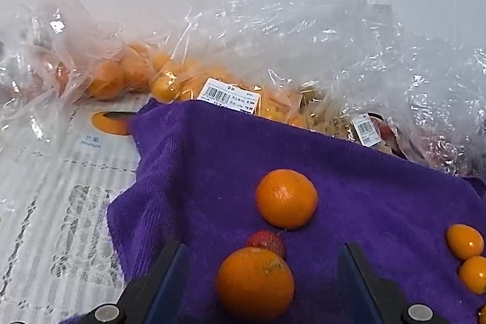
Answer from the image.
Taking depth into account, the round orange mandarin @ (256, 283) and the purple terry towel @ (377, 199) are 0.191 m apart.
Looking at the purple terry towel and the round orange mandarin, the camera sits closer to the round orange mandarin.
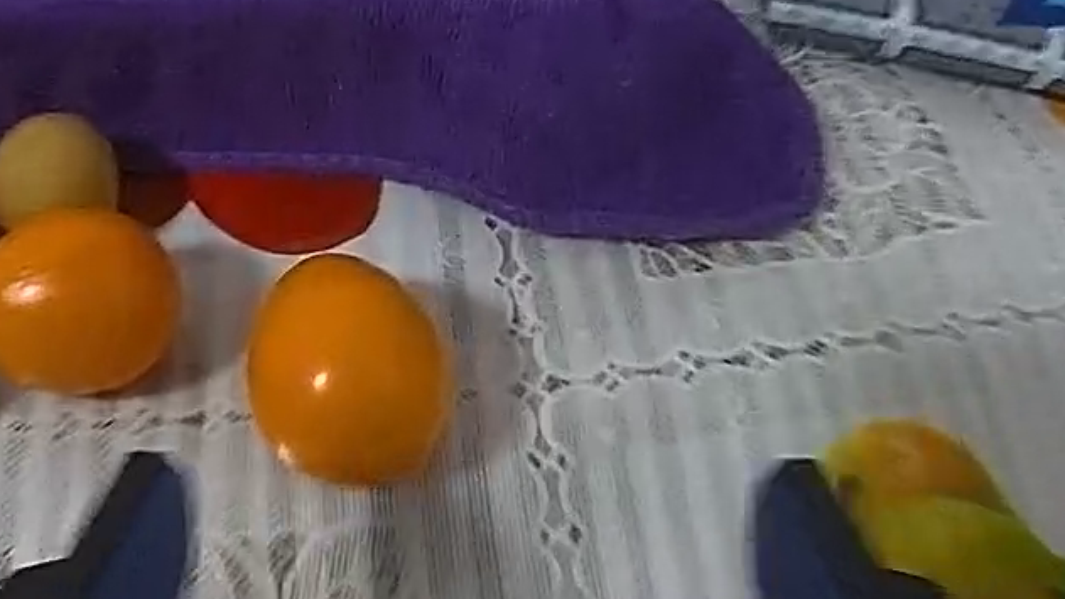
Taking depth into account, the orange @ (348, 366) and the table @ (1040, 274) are 0.142 m apart.
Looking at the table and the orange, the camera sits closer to the orange.
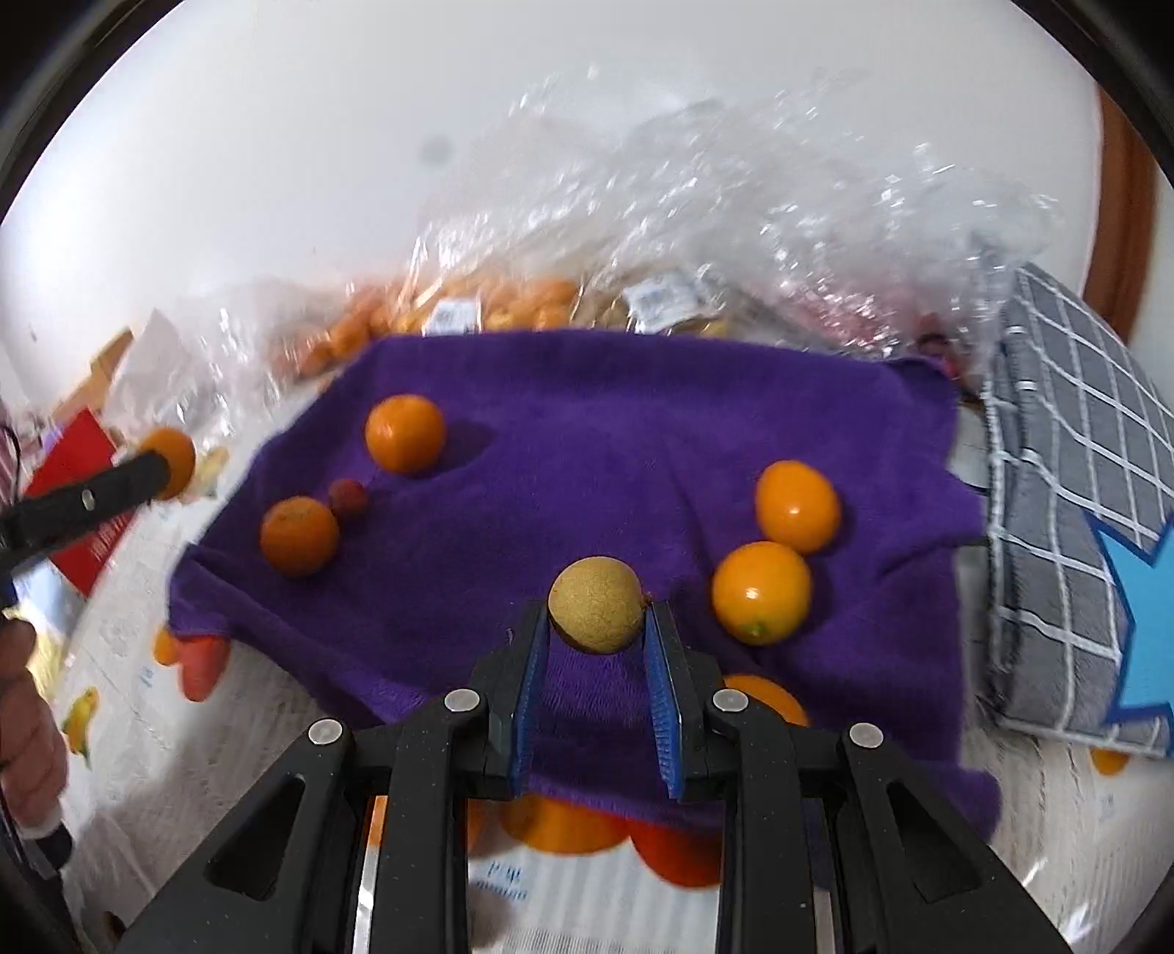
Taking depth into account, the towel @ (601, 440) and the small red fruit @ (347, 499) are 0.132 m apart.
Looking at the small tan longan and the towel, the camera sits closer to the small tan longan.
